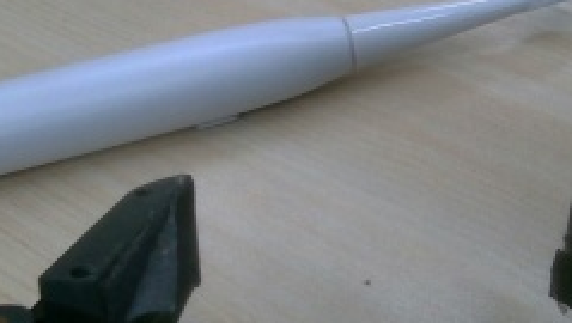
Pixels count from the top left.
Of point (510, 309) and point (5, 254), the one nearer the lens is point (510, 309).
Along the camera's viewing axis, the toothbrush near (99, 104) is 14.9 cm out.
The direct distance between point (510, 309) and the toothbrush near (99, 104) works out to 12.3 cm.
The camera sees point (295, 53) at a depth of 15.0 cm.
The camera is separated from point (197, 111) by 15.5 cm.
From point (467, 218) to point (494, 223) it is 0.7 cm.
